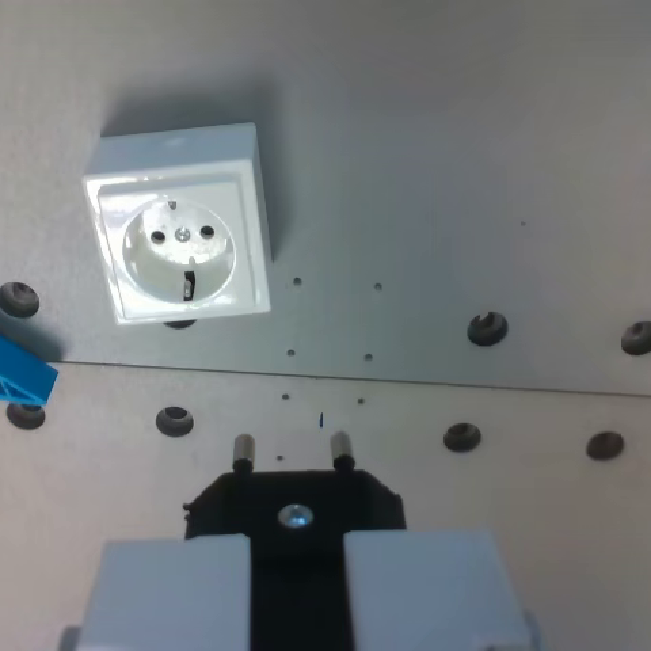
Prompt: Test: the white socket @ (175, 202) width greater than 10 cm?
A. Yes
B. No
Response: B. No

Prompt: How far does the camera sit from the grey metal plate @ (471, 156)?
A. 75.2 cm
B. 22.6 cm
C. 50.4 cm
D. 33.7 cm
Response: D. 33.7 cm

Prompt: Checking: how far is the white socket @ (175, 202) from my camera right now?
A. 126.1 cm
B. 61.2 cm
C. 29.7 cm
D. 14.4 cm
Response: C. 29.7 cm

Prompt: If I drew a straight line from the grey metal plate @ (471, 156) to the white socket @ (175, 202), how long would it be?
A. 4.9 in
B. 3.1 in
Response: A. 4.9 in

